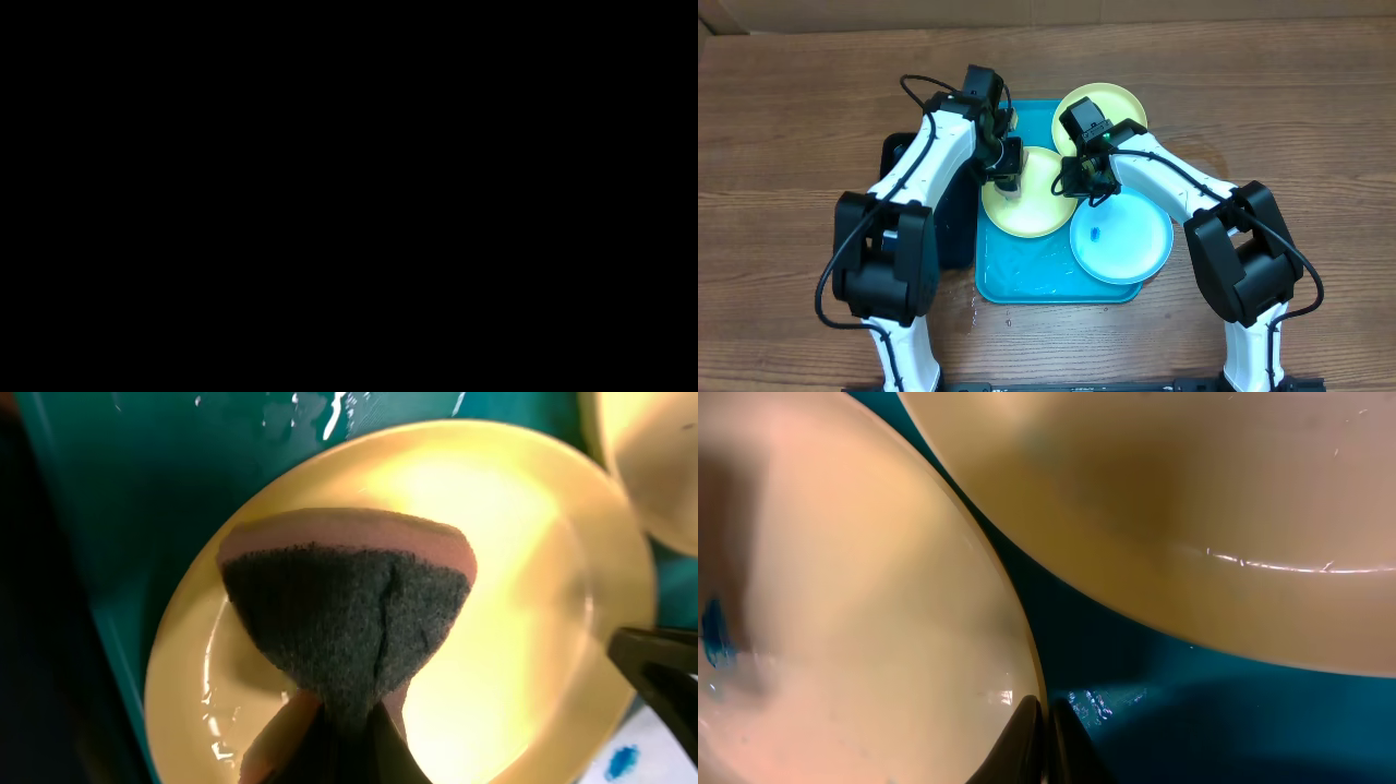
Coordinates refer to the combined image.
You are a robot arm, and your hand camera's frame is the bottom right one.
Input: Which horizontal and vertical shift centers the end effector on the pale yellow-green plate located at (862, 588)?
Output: 5.6cm to the left, 2.5cm up
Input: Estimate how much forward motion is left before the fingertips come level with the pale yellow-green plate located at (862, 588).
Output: approximately 2.7cm
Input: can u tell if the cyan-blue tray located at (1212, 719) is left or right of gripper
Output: right
